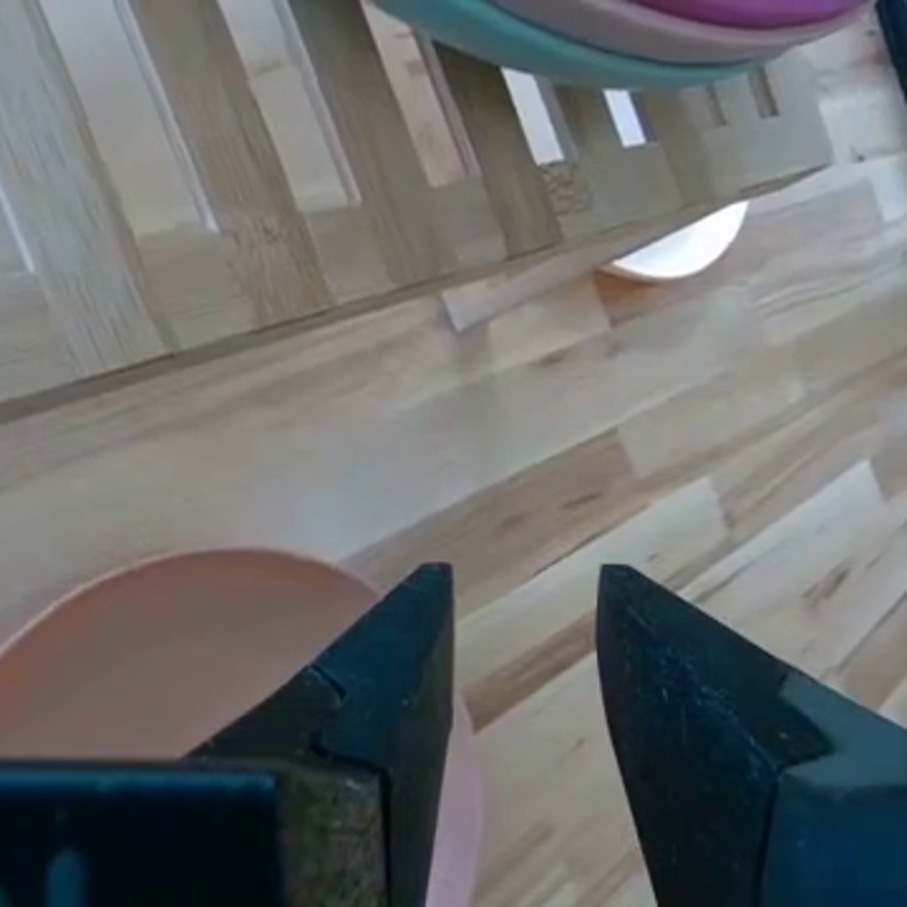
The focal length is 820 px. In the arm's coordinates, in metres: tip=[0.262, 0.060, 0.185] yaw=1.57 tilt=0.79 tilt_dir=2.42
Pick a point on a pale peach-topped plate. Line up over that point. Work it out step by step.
Pale peach-topped plate: at (162, 651)
Where the gripper would land: (170, 624)
Gap right in the image ≈ -0.001 m
Gap up in the image ≈ -0.009 m
Image right, in the arm's axes = (cos(yaw), sin(yaw)) = (cos(1.57), sin(1.57)) = (0.001, 1.000)
Image up, in the arm's axes = (-sin(yaw), cos(yaw)) = (-1.000, 0.001)
Move = gap right × image right + gap up × image up = -0.001 × (0.001, 1.000) + (-0.009) × (-1.000, 0.001) = (0.009, -0.001) m
Target = tip + move = (0.262, 0.060) + (0.009, -0.001) = (0.271, 0.059) m
Length of the move = √(0.009² + (-0.001)²) = 0.009 m
Lined up before moving (within 0.02 m)? 0.009 < 0.02, so yes
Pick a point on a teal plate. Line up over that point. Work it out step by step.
Teal plate: at (492, 46)
Where the gripper would land: (170, 624)
Gap right in the image ≈ 0.001 m
Gap up in the image ≈ 0.092 m
Image right, in the arm's axes = (cos(yaw), sin(yaw)) = (cos(1.57), sin(1.57)) = (0.001, 1.000)
Image up, in the arm's axes = (-sin(yaw), cos(yaw)) = (-1.000, 0.001)
Move = gap right × image right + gap up × image up = 0.001 × (0.001, 1.000) + 0.092 × (-1.000, 0.001) = (-0.092, 0.001) m
Target = tip + move = (0.262, 0.060) + (-0.092, 0.001) = (0.170, 0.061) m
Length of the move = √((-0.092)² + 0.001²) = 0.092 m
Lined up before moving (within 0.02 m)? 0.092 ≥ 0.02, so no
